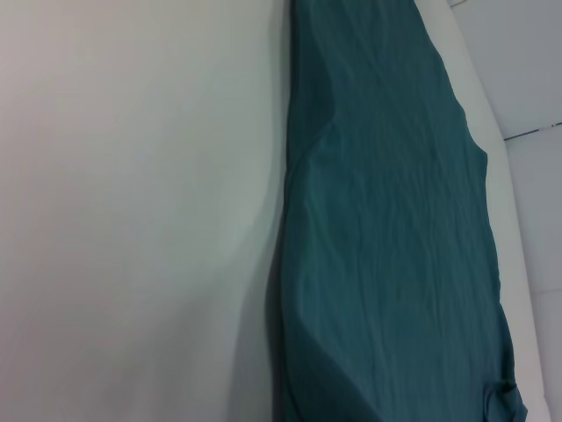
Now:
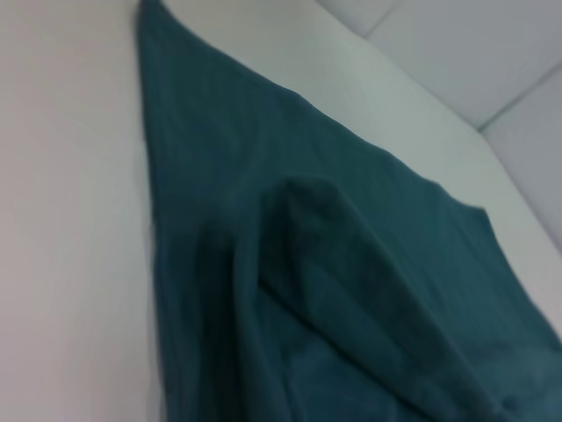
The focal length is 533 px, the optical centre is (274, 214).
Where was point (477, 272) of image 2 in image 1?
[473, 242]
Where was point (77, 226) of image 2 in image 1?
[255, 26]
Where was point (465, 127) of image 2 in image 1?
[496, 132]
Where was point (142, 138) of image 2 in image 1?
out of view
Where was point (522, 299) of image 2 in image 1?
[494, 281]
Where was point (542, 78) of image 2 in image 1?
out of view
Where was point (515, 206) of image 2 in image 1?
[509, 215]
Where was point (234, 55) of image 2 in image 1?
out of view
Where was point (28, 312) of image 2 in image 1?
[221, 67]
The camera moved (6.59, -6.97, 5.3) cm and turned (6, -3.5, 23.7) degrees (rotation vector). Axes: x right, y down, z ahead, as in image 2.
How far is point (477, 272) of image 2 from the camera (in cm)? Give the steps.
Match in image 1: (473, 242)
Lens distortion: small
With the camera's turn undone = (473, 242) rotated by (-6, 3.5, -23.7) degrees = (517, 206)
Disparity in y = 206 - 272 = -66 px
Pixels from centre = 206 - 214 = -8 px
Depth = (focal length * move down - pixels from centre * move ahead) / disparity = (533 * (-6.97) - (-8) * 5.3) / (-66) = (-3715.01 - (-42.4)) / (-66) = -3672.61 / (-66) = 55.6 cm
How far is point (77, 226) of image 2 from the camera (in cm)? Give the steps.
Match in image 1: (255, 26)
Lens distortion: small
With the camera's turn undone = (255, 26) rotated by (-6, 3.5, -23.7) degrees = (226, 102)
Disparity in x = 226 - 77 = 149 px
Pixels from centre = 226 - 274 = -48 px
Depth = (focal length * move right - pixels from centre * move ahead) / disparity = (533 * 6.59 - (-48) * 5.3) / 149 = (3512.47 - (-254.4)) / 149 = 3766.87 / 149 = 25.3 cm
